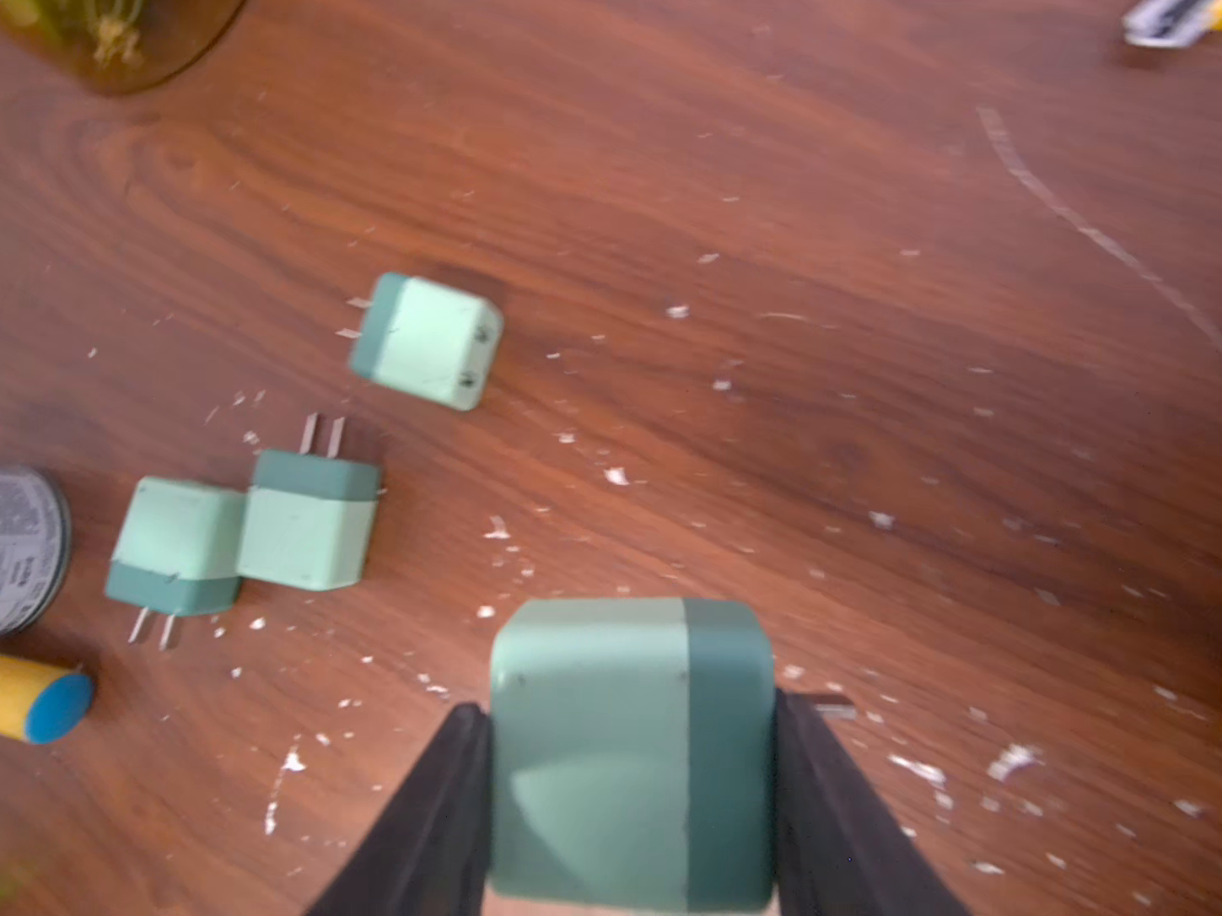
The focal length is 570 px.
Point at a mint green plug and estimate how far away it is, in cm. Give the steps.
Position in the image: (429, 331)
Edges: (364, 318), (492, 361)
Span in the image = √((492 − 364)² + (361 − 318)²) = 135 px
Physical span ≈ 5.6 cm
Distance from the camera = focal length × physical span / span in the image = 570 × 5.6 / 135 = 23.6 cm
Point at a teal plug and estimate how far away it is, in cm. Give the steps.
Position in the image: (311, 499)
Edges: (251, 488), (374, 515)
Span in the image = √((374 − 251)² + (515 − 488)²) = 126 px
Physical span ≈ 5.0 cm
Distance from the camera = focal length × physical span / span in the image = 570 × 5.0 / 126 = 22.6 cm
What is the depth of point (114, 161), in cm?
32.4
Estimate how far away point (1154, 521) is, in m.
0.20
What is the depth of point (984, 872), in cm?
18.5
